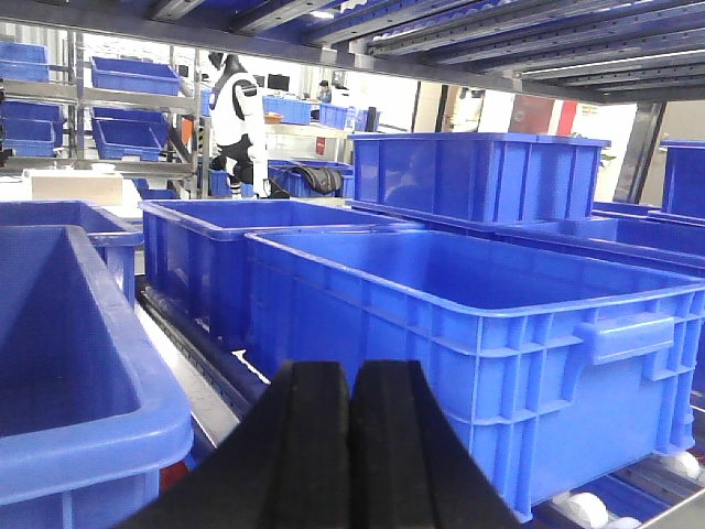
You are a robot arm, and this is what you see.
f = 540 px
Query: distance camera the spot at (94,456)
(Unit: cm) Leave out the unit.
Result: 17.5
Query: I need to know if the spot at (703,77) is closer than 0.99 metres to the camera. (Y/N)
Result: N
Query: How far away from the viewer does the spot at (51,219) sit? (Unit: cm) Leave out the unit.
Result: 90.2
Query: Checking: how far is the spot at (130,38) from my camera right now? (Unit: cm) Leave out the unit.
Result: 90.1
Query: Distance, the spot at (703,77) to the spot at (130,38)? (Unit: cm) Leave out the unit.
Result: 121.6
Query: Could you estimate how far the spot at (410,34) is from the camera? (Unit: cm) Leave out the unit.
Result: 110.2
